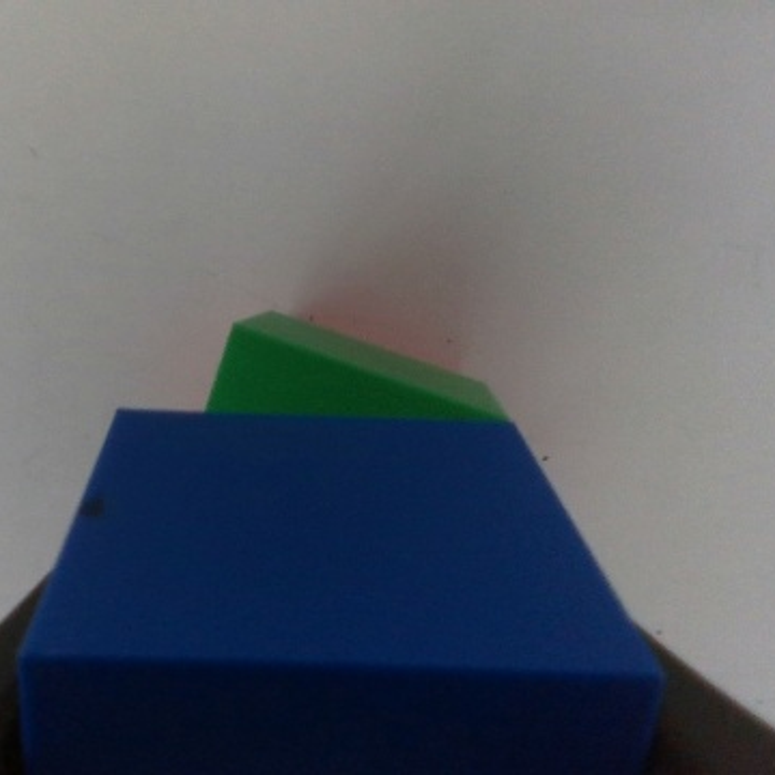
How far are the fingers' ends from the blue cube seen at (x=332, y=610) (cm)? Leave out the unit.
2.7

